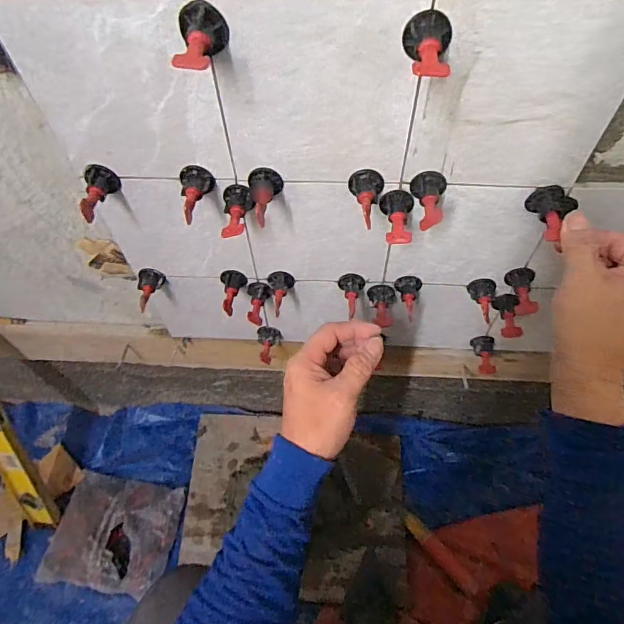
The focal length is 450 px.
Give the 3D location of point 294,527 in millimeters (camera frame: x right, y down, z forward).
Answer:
(-14, 176, 364)

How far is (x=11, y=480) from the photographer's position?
814 mm

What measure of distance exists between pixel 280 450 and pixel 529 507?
0.671m

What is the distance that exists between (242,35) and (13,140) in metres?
0.265

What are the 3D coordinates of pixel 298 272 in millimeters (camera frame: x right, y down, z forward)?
(-15, -46, 525)

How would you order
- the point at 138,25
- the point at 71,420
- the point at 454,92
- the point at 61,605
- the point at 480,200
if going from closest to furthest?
the point at 138,25
the point at 454,92
the point at 480,200
the point at 61,605
the point at 71,420

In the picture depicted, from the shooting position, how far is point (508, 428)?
87.8 centimetres

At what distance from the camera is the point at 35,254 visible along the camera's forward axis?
56.9 cm

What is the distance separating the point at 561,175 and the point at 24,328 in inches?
30.28

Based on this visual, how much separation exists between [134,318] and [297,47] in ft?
1.586

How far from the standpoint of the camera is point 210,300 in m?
0.581

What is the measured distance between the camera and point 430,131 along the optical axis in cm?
35.9

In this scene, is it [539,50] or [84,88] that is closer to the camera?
[539,50]

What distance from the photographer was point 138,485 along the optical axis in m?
0.908

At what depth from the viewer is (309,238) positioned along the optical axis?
0.480 m

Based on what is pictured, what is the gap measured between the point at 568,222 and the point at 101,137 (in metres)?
0.400

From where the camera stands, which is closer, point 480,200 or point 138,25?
point 138,25

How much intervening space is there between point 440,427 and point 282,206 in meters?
0.669

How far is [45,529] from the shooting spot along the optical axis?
0.866 m

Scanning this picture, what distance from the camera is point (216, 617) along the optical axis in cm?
34.4

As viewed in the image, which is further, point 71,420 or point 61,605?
point 71,420

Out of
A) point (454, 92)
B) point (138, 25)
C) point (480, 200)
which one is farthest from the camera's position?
point (480, 200)

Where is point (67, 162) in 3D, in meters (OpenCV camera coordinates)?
(-0.232, -0.142, 0.423)
